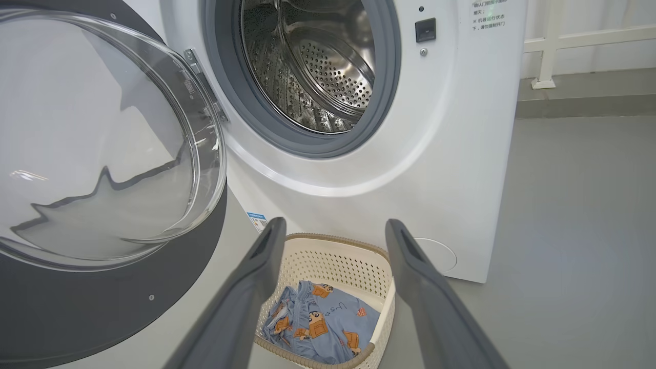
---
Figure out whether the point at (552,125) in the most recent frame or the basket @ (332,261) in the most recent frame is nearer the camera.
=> The basket @ (332,261) in the most recent frame
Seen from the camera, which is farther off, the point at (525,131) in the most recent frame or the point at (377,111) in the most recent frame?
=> The point at (525,131) in the most recent frame
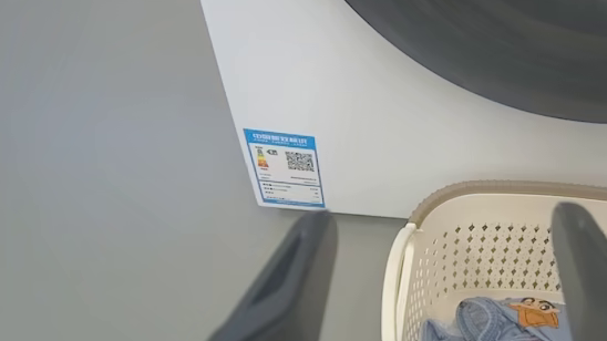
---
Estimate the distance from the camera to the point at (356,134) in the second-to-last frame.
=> Around 38.7 cm
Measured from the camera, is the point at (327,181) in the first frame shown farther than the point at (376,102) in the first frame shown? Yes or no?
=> Yes
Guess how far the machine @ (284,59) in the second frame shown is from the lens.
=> Around 45.1 cm
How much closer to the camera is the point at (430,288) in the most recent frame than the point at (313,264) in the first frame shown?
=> 8.5 cm
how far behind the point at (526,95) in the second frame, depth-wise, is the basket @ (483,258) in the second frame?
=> Around 11.4 cm
